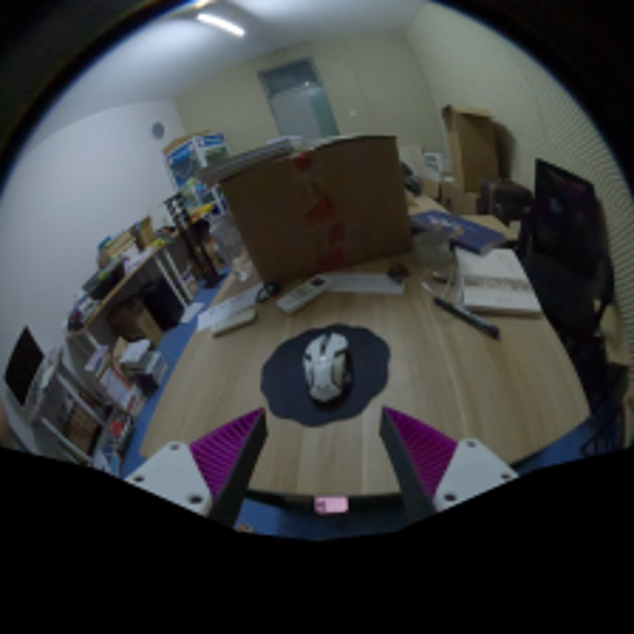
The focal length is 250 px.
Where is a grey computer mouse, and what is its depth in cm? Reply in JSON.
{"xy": [326, 360], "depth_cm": 35.5}
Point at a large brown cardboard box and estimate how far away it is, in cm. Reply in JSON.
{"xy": [338, 202], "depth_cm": 52.1}
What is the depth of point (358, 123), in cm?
271.2
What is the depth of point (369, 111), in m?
2.554
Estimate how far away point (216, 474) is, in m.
0.078
